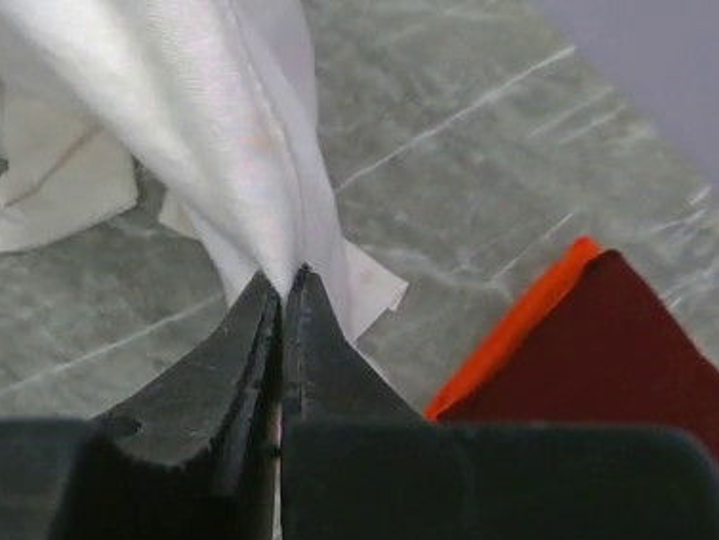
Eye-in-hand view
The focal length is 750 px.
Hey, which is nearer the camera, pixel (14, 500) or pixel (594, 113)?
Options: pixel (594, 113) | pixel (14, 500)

pixel (14, 500)

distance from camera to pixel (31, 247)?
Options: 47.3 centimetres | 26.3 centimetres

47.3 centimetres

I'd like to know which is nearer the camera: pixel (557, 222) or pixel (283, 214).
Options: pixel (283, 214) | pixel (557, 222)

pixel (283, 214)

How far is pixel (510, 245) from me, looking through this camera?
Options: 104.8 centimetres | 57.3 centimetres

57.3 centimetres

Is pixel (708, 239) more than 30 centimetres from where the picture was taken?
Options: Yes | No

Yes

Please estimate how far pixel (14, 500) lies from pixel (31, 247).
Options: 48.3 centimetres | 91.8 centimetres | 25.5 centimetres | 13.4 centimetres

48.3 centimetres

